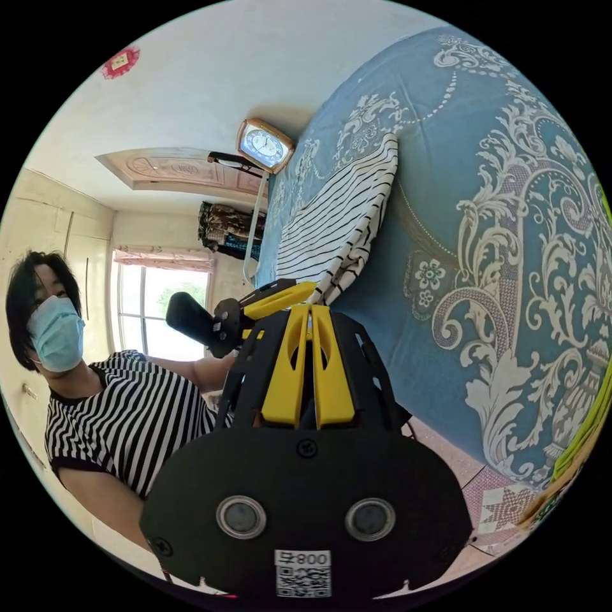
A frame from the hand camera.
<question>I'm wondering how far the spot at pixel (x=255, y=169) is from the spot at pixel (x=155, y=342). Report lengths in feet.</question>
<answer>approx. 12.8 ft</answer>
<question>I'm wondering how far the spot at pixel (x=173, y=180) is from the spot at pixel (x=356, y=414). Report lengths in feet.</question>
<answer>approx. 8.9 ft</answer>
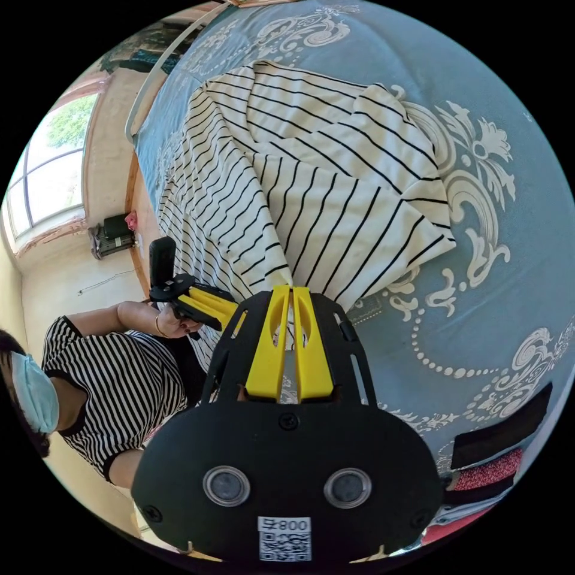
<question>I'm wondering how far the spot at pixel (x=217, y=185) is from the spot at pixel (x=250, y=189). Report lengths in feet.</question>
<answer>approx. 0.3 ft</answer>
<question>I'm wondering how far the spot at pixel (x=416, y=415) is from the spot at pixel (x=393, y=273). Report lengths in feet.</question>
<answer>approx. 1.0 ft</answer>
